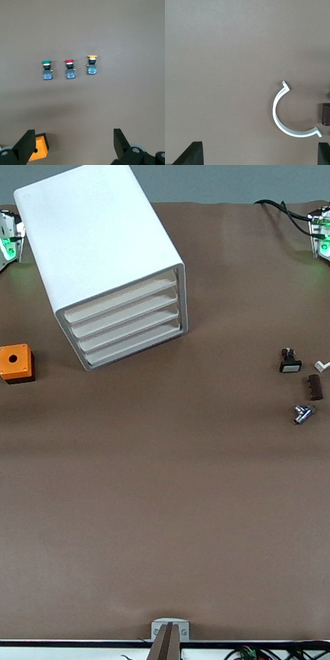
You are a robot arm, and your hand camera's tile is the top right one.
The gripper tips — how far from the brown block at [327, 113]? Give it in centimeters. Round it. Tell me briefly. -> Estimated at 43 centimetres.
